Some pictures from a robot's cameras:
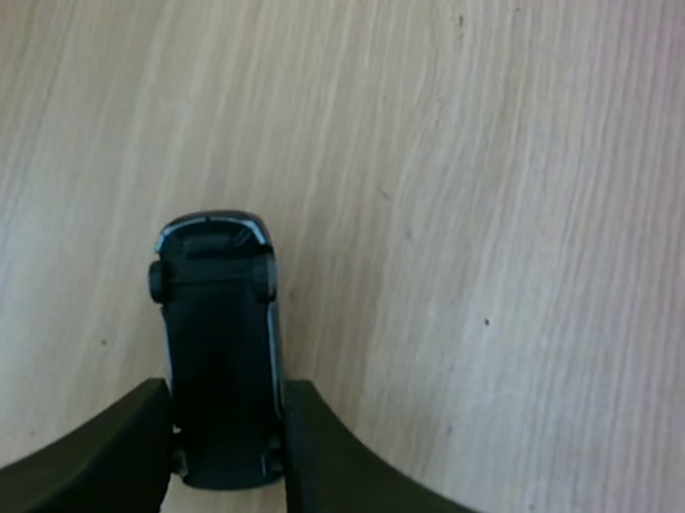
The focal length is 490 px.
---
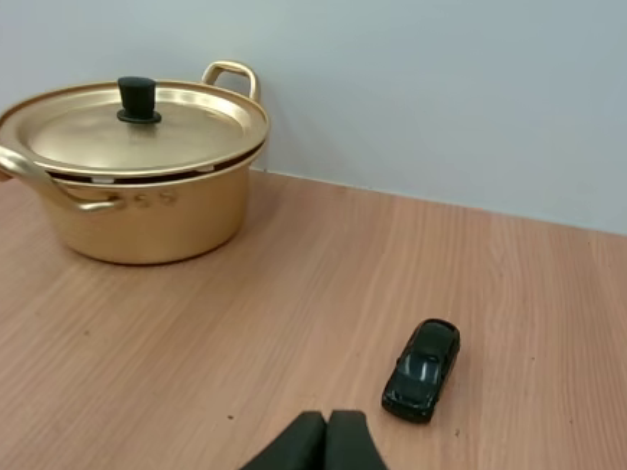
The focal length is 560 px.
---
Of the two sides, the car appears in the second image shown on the right.
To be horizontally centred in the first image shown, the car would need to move right.
